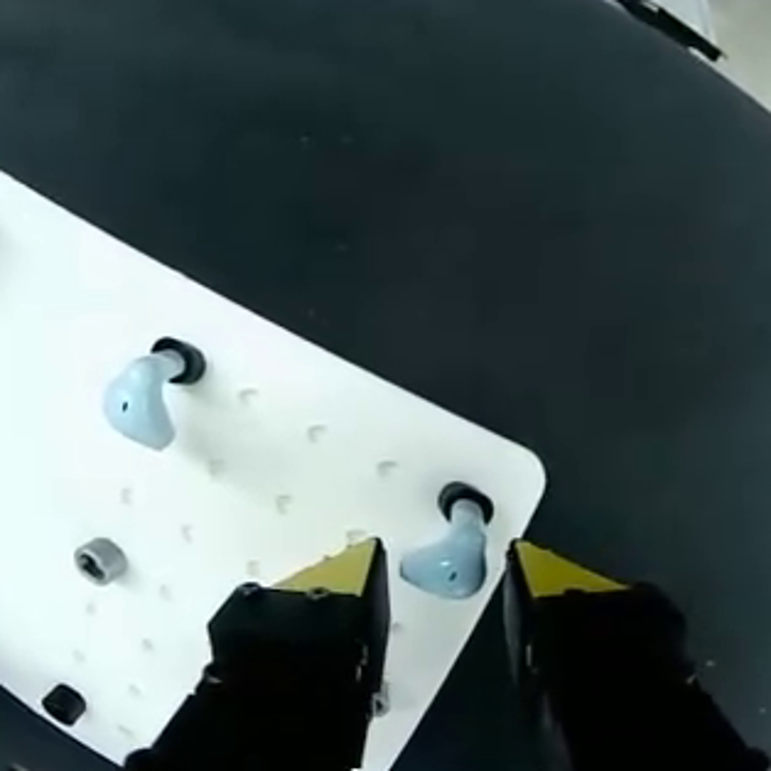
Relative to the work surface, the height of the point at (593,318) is 0mm.
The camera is 139mm above the work surface.
